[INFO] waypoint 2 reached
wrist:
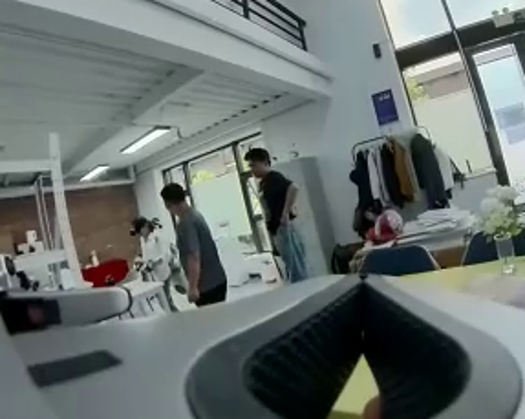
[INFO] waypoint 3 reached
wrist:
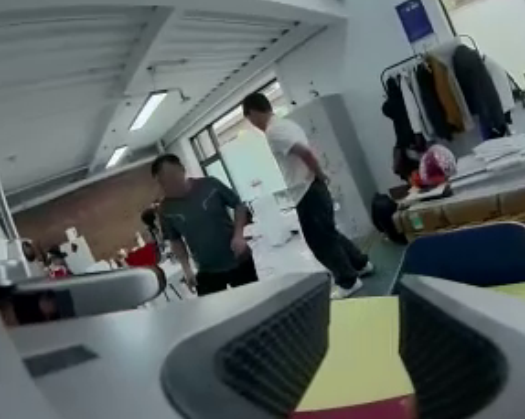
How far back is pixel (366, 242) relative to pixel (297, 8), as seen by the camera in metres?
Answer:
roughly 0.74 m
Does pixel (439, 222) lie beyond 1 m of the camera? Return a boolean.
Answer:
true
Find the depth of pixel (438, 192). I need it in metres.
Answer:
roughly 1.71 m
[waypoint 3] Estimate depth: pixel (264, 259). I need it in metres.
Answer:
roughly 4.37 m
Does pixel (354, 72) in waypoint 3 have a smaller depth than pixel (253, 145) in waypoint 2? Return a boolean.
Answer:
true
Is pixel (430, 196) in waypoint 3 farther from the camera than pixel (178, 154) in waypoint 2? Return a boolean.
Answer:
false
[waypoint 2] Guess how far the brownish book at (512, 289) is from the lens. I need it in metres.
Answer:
roughly 0.55 m
